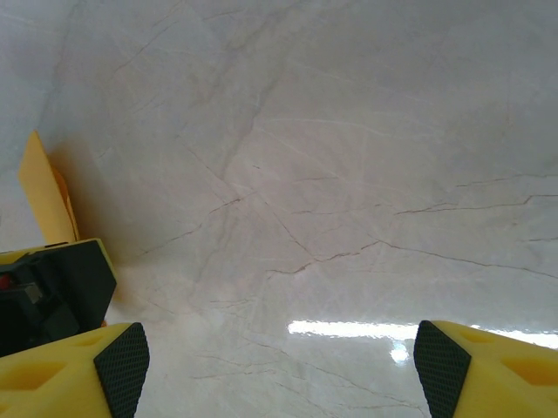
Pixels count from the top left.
end effector approach distance the paper located at (39, 186): 18.9 cm
